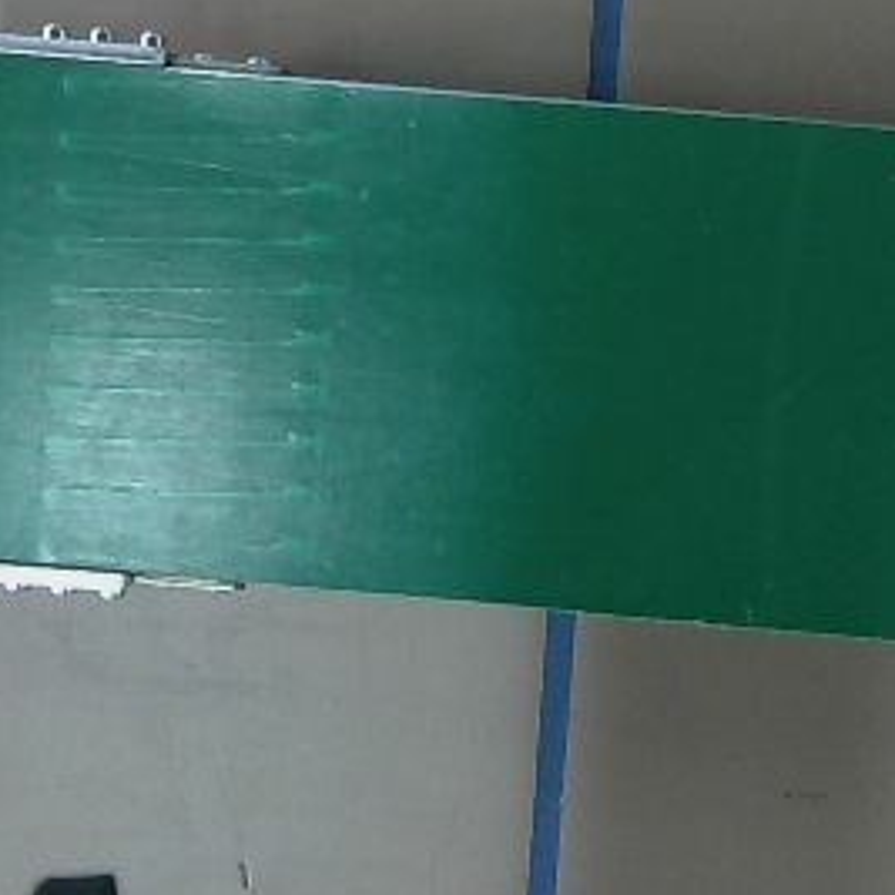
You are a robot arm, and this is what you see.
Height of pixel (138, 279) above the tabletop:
7.1cm
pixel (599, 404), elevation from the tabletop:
7.3cm
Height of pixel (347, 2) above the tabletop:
0.0cm
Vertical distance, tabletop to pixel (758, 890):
0.0cm
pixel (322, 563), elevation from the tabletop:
7.3cm
